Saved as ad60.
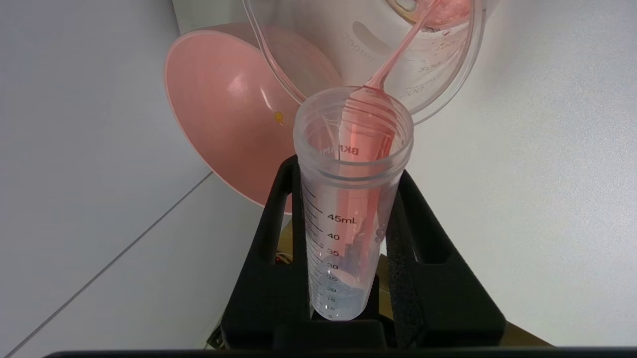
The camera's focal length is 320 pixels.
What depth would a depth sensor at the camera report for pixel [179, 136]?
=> The camera is 366 mm from pixel [179, 136].
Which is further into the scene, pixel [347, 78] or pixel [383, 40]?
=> Pixel [347, 78], it's more distant.
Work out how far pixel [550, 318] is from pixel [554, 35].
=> 268 mm or so.
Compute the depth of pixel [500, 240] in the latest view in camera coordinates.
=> I'd estimate 271 mm.
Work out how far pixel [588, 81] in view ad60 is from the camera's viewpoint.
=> It's 169 mm away.
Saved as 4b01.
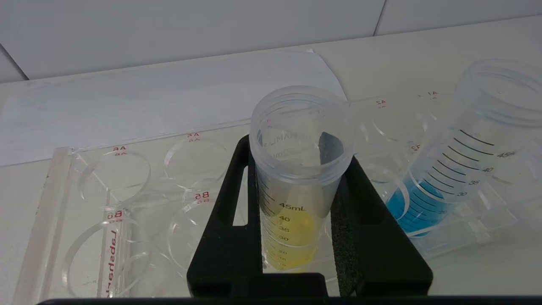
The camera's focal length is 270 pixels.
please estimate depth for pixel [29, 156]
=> Looks like 217 mm.
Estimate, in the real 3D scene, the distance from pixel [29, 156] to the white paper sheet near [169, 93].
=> Around 122 mm, point to point.
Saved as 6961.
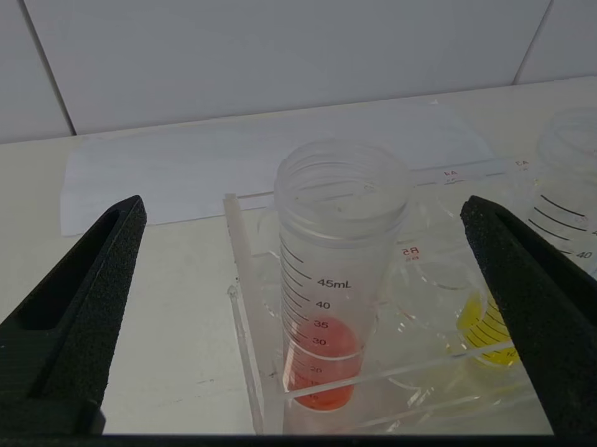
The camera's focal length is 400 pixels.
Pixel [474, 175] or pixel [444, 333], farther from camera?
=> Pixel [474, 175] is further away.
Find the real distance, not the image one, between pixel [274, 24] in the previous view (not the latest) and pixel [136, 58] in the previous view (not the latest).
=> They're about 152 mm apart.
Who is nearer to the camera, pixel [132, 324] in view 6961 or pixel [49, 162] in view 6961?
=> Pixel [132, 324] in view 6961 is closest.
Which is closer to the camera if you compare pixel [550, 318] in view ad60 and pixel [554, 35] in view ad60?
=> Closer: pixel [554, 35] in view ad60
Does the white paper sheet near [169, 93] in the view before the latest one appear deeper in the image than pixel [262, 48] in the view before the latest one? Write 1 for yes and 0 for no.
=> 0
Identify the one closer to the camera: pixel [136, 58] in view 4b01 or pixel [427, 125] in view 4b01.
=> Pixel [427, 125] in view 4b01 is nearer.
